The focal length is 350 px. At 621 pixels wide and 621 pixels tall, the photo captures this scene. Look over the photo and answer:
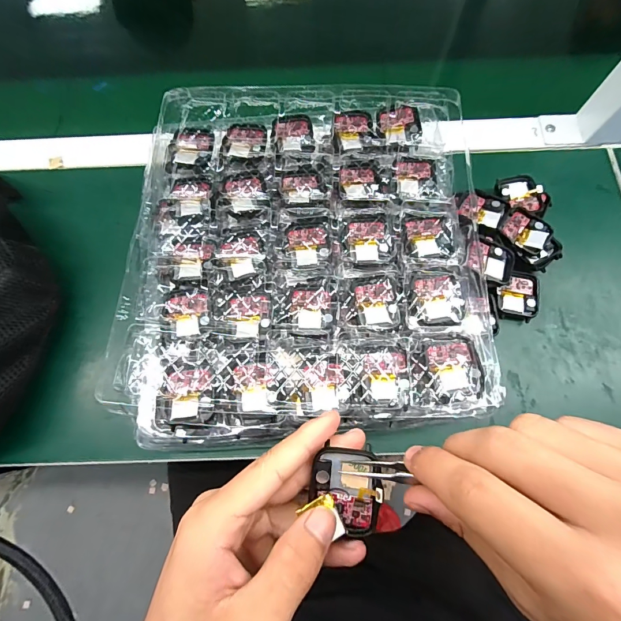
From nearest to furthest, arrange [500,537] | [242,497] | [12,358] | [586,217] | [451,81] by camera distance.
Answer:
1. [500,537]
2. [242,497]
3. [12,358]
4. [586,217]
5. [451,81]

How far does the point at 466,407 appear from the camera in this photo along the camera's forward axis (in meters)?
0.225

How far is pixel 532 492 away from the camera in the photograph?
0.128m

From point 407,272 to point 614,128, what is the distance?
28.9 centimetres

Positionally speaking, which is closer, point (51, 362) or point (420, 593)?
point (51, 362)

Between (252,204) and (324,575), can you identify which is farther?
(324,575)

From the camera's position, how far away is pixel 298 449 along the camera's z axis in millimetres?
181

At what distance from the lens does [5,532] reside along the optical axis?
2.950 ft

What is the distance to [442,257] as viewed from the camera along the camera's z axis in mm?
278

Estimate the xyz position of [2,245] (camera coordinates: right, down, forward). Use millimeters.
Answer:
(-253, -53, 290)

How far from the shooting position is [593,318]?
323 mm

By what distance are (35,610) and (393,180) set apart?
126.3 centimetres

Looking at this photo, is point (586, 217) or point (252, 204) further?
point (586, 217)

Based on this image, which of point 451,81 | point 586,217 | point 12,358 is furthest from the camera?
point 451,81

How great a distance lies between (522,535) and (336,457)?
0.321ft

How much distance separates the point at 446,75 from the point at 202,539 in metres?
0.910

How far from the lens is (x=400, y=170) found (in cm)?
30.4

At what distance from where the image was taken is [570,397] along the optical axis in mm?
304

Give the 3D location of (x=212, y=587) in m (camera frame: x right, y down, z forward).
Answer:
(-0.043, 0.121, 0.153)

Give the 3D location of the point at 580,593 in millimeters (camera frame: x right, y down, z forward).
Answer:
(80, 84, 104)

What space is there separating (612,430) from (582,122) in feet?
1.199

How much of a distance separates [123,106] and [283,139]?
0.272 meters

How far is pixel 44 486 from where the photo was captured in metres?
0.925
